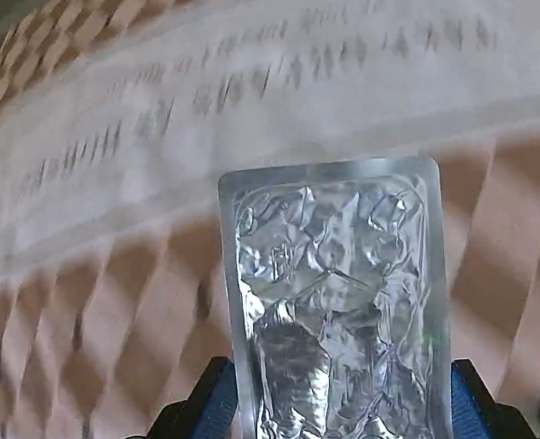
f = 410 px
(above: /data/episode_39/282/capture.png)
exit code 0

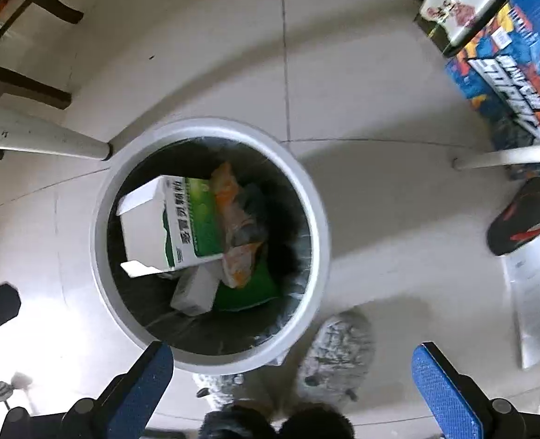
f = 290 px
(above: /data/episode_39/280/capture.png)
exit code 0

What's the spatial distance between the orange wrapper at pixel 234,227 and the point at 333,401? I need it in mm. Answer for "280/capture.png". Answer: 347 mm
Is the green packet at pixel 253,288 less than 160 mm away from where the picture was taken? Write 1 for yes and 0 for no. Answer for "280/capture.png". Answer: 0
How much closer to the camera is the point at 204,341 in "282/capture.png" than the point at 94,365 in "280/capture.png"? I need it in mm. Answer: 313 mm
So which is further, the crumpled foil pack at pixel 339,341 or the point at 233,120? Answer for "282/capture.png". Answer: the point at 233,120
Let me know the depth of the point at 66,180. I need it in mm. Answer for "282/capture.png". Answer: 374 mm
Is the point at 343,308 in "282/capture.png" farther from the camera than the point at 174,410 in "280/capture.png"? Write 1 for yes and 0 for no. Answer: 0
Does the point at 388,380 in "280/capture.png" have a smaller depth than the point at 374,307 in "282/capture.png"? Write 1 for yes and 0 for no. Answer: 0
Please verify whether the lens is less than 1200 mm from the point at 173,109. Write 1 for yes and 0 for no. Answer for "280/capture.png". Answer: 1
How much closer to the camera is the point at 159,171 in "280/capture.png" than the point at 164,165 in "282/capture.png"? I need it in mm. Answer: 44 mm
